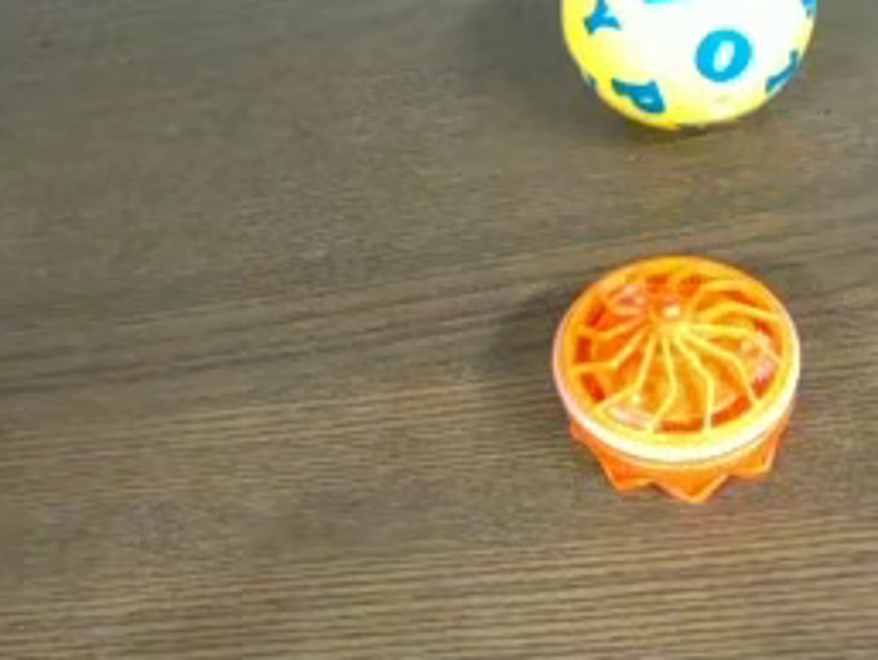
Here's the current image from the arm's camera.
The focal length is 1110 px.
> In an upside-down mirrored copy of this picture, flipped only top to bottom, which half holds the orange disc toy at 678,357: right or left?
right
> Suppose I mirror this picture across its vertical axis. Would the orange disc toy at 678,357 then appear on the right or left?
left
